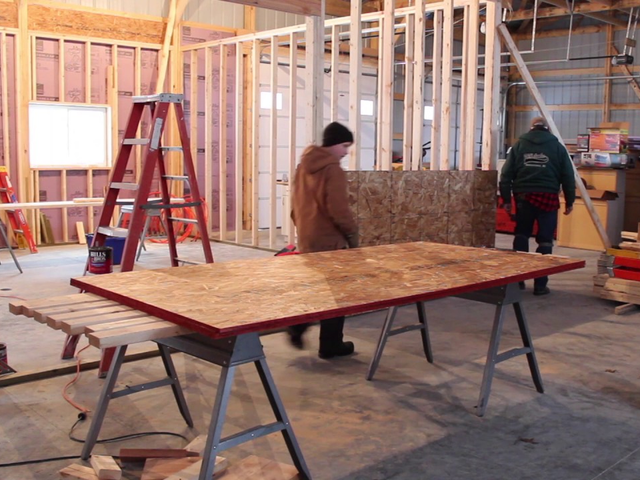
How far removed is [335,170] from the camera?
4.35 m

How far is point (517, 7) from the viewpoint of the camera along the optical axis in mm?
15552

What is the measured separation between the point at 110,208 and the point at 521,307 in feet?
9.22

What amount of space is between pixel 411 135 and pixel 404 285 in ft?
13.3

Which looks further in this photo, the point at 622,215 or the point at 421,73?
the point at 622,215

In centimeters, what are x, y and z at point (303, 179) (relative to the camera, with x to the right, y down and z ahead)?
(-11, -39, 451)

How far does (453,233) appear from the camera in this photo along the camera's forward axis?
23.9ft

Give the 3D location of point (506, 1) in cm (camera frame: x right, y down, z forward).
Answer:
(202, -259, 757)

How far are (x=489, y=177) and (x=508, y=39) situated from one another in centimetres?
145

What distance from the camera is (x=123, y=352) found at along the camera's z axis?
10.7 feet

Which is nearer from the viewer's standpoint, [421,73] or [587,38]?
[421,73]

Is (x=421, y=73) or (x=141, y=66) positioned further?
(x=141, y=66)

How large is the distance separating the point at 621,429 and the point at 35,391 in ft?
10.6

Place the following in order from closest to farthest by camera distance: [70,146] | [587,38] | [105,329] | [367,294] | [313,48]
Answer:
[105,329] → [367,294] → [313,48] → [70,146] → [587,38]

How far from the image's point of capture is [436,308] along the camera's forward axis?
254 inches

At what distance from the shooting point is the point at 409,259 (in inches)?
155

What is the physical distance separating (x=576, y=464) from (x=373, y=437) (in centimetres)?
96

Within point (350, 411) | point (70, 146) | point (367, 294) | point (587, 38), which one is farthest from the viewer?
point (587, 38)

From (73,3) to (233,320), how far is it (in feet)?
29.1

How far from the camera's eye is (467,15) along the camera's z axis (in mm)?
7313

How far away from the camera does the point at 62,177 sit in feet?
32.8

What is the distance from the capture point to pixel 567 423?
12.1 ft

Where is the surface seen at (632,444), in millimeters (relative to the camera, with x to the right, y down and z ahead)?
(1542, 1010, 3421)
